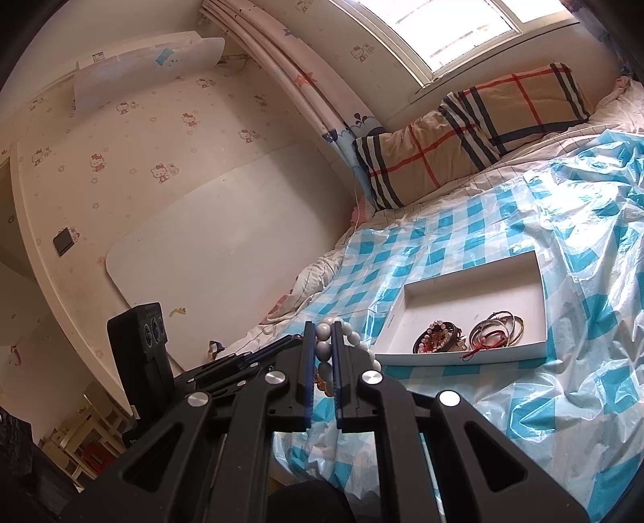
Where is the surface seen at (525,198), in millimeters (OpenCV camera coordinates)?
(537, -191, 476)

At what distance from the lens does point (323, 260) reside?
102.1 centimetres

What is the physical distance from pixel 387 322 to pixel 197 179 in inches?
38.73

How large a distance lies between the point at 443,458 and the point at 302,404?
4.8 cm

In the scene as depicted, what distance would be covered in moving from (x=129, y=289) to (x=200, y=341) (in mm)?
336

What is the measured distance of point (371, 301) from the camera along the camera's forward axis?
0.599 m

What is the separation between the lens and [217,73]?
3.670 ft

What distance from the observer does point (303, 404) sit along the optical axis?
0.071 metres

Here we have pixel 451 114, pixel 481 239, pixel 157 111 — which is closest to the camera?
pixel 481 239

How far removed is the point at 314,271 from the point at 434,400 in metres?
0.893

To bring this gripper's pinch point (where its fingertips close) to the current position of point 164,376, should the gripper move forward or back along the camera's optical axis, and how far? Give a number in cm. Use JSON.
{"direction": "forward", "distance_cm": 2.1}

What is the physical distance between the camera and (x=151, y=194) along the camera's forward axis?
0.810 metres

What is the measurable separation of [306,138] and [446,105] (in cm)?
90.5

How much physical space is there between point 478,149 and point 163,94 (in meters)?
1.584

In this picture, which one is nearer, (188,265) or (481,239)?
(481,239)

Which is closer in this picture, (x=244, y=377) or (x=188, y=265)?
(x=244, y=377)

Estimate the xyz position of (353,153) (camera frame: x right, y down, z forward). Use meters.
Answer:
(0.151, -0.583, 1.140)

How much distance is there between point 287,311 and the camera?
2.851ft

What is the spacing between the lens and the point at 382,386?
0.238ft

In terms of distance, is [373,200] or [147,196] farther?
[373,200]

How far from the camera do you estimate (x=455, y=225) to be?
683 mm

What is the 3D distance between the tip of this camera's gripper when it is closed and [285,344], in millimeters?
89

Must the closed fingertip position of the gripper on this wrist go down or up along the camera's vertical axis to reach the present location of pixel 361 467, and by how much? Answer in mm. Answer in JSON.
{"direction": "down", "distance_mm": 189}

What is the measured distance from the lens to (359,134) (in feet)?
3.727

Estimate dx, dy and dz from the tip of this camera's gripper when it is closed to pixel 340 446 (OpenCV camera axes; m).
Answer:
(0.021, 0.194, 0.134)

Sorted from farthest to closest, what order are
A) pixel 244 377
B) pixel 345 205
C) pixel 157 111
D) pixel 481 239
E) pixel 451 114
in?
pixel 345 205 → pixel 157 111 → pixel 451 114 → pixel 481 239 → pixel 244 377

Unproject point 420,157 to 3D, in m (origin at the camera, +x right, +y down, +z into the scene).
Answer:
(0.419, -0.486, 0.930)
